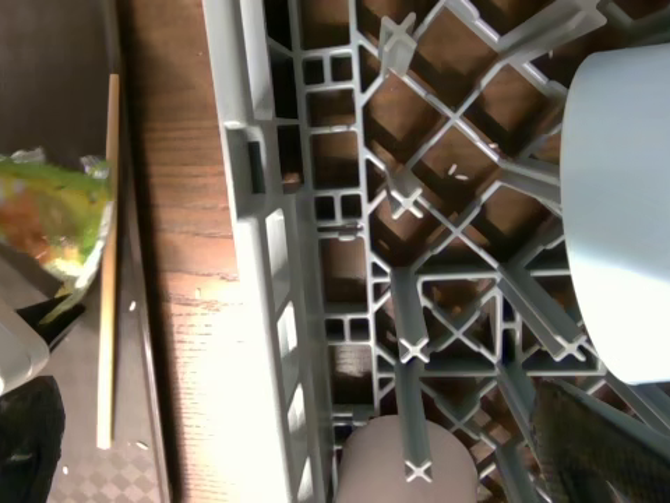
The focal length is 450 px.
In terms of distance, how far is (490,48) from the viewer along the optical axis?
0.220 meters

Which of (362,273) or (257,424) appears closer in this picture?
(362,273)

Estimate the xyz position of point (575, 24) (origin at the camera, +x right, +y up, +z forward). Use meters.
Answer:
(0.070, 0.067, 0.137)

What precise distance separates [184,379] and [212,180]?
12.9 cm

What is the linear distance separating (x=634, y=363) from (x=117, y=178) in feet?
0.824

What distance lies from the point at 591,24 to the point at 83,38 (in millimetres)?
238

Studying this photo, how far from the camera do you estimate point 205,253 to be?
10.29 inches

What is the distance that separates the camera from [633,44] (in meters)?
0.199

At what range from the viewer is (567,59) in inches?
8.48

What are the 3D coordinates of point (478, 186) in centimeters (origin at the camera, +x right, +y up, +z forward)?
(7.3, 3.3, 23.7)

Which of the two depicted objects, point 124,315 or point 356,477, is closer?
point 356,477

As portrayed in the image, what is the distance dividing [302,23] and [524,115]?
0.117m

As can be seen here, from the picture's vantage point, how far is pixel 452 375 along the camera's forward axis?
0.808 feet

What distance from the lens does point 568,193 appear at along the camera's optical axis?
0.437ft

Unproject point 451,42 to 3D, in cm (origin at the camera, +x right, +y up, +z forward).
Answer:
(5.6, 10.0, 22.1)

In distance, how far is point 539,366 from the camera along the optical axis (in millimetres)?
245

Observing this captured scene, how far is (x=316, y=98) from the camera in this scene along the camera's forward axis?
0.226m

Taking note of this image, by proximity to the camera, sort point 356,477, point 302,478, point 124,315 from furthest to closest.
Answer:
point 124,315 > point 356,477 > point 302,478

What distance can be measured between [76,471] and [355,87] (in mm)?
320

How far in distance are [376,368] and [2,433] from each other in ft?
0.664

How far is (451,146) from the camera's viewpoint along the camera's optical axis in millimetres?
233

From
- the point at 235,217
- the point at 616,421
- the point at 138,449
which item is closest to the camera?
the point at 616,421
